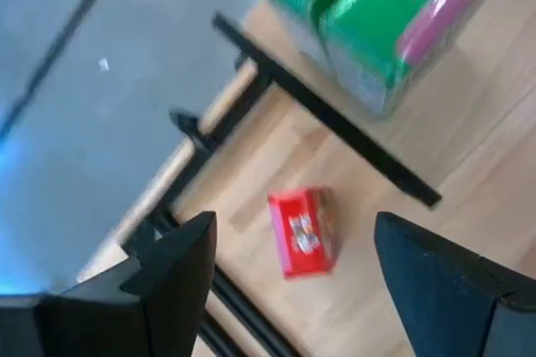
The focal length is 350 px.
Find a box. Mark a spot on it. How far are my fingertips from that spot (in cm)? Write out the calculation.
Where the fingertips would meet: at (301, 228), depth: about 11.0 cm
Box: at (301, 209), depth: about 28.6 cm
Ahead = object depth - fingertip depth = 28.6 - 11.0 = 17.6 cm
Right of the fingertips: about 1.7 cm
Down from the fingertips: about 1.5 cm
Total distance = sqrt(ahead^2 + right^2 + down^2) = sqrt(17.6^2 + 1.7^2 + 1.5^2) = 17.7 cm
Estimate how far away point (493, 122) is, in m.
0.226
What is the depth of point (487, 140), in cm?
35.5
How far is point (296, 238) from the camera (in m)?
0.285
